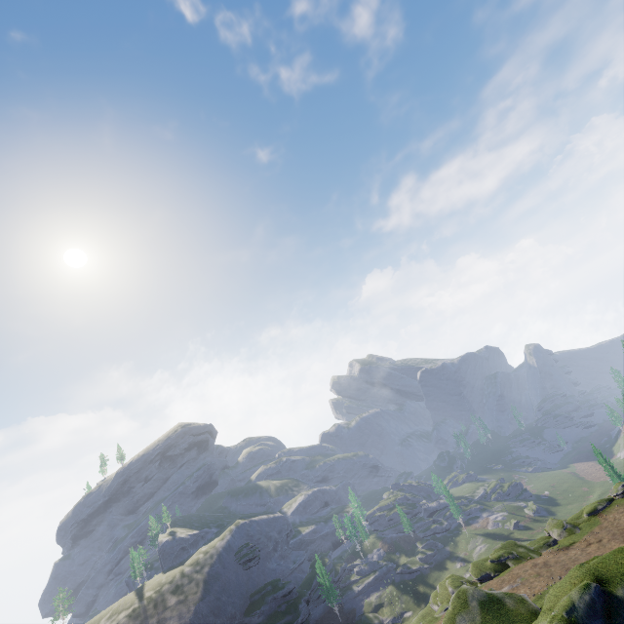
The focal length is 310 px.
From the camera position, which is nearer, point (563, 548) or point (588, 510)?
point (563, 548)

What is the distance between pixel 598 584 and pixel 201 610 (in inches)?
3463

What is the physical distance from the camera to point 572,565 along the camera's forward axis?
137ft

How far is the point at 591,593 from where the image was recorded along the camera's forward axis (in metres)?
25.0

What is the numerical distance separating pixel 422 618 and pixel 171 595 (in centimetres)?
6192

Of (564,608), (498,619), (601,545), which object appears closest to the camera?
(564,608)

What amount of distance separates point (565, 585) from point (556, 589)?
0.90 metres

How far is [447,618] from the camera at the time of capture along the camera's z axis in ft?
99.7

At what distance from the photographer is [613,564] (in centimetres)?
2595

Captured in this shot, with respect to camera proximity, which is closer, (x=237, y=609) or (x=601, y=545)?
(x=601, y=545)

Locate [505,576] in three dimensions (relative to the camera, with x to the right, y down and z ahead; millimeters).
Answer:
(27391, 37464, 44156)

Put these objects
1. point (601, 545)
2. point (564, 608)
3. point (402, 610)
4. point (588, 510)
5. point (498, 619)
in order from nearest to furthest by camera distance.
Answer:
1. point (564, 608)
2. point (498, 619)
3. point (601, 545)
4. point (588, 510)
5. point (402, 610)

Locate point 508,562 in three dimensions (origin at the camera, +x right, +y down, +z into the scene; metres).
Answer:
(29.50, 37.55, 46.84)

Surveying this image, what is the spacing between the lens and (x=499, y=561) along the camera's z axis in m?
47.4

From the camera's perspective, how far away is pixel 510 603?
1178 inches

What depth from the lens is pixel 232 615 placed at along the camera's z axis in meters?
78.1

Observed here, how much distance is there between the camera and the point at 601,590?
82.6 ft

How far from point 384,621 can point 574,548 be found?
2239 inches

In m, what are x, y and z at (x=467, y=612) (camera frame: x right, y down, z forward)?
(15.01, 29.03, 30.11)

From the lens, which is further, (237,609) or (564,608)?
(237,609)

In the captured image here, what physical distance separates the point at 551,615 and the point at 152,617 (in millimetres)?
90419

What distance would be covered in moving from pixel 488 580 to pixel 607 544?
17431 millimetres

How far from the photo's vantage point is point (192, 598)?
78.6 m
